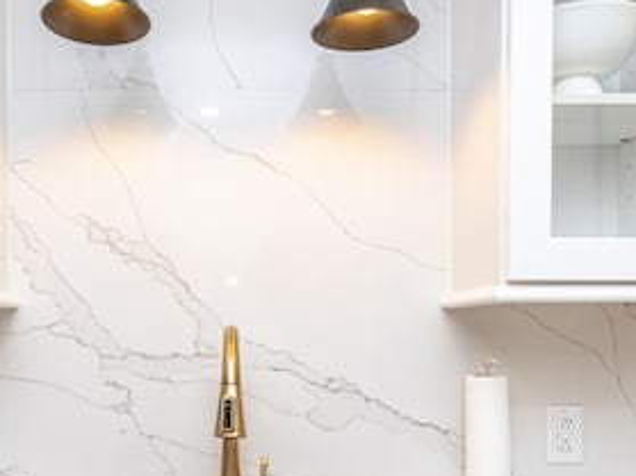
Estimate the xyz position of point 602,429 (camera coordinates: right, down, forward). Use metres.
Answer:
(0.57, 0.39, 1.46)

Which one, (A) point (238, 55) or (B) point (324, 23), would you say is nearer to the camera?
(B) point (324, 23)

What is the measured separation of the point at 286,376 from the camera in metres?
1.41

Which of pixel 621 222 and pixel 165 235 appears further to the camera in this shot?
pixel 165 235

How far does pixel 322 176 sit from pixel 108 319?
520 mm

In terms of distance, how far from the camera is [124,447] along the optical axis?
1354mm

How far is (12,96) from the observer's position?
1.41 metres

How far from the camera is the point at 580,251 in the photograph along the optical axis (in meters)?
1.17

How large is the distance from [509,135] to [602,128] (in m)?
0.16

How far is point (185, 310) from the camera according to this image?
1.40 meters

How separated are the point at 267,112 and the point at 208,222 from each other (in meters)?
0.25

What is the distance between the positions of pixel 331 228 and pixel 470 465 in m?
0.53

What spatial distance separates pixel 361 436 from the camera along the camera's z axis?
1413mm

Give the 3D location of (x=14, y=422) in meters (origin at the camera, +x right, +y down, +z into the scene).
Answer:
(-0.61, 0.37, 1.33)

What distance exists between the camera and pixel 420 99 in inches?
59.4

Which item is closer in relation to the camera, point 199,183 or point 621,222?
point 621,222

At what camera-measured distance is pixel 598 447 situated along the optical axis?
1.46 meters

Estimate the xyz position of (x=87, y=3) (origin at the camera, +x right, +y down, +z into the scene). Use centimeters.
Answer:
(-37, -37, 116)

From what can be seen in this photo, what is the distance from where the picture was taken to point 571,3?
124 centimetres

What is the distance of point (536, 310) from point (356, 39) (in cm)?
64

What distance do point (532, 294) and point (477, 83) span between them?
413mm
